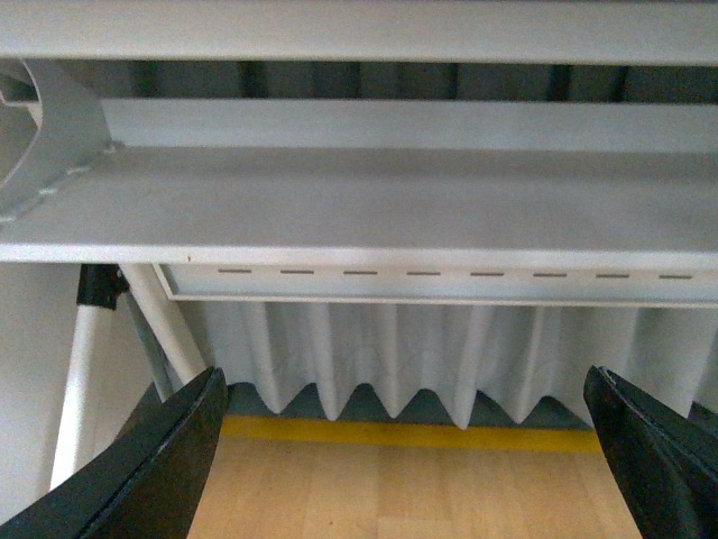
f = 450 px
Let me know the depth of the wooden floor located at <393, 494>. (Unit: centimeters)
72.7 cm or so.
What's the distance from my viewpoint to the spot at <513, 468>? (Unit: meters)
Maybe 0.744 m.
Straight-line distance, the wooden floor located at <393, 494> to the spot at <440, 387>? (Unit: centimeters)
roughly 18.9 cm
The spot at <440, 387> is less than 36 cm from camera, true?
no
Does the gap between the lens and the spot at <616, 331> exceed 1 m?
no
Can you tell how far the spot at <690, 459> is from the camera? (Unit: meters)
About 0.070 m from the camera.
